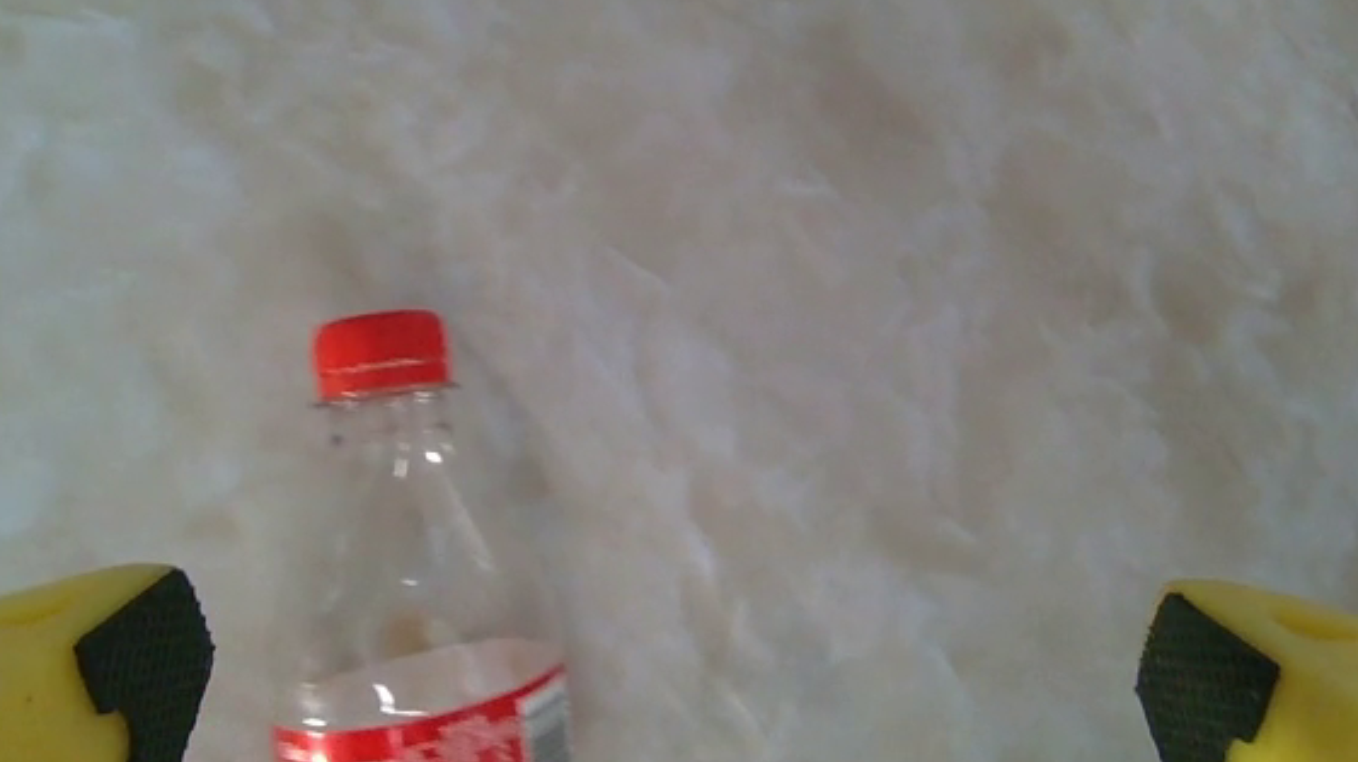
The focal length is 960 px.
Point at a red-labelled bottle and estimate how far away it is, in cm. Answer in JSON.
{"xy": [424, 731], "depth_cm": 18.0}
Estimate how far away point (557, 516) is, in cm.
25.6
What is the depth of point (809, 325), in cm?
29.3
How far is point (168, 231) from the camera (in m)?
0.24
